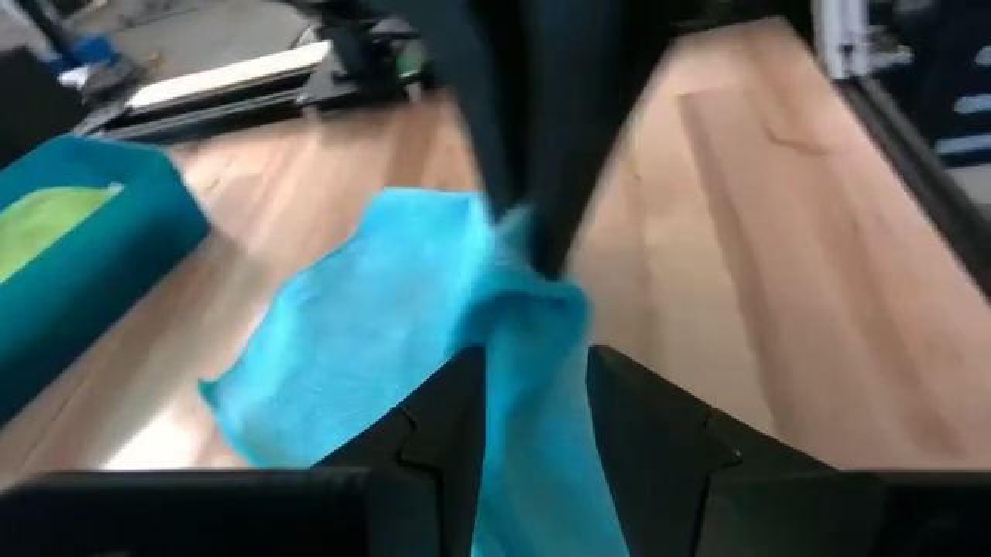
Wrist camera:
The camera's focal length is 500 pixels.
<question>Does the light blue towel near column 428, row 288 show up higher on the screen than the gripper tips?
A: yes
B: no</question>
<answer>A</answer>
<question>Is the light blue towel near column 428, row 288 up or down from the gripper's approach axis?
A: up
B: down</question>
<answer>B</answer>
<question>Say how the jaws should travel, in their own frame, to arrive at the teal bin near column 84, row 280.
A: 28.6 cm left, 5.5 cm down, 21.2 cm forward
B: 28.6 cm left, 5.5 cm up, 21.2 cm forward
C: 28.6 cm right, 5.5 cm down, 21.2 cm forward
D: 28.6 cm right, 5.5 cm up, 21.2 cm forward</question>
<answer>A</answer>
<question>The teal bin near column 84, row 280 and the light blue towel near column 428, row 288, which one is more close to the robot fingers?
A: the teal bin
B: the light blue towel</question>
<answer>B</answer>
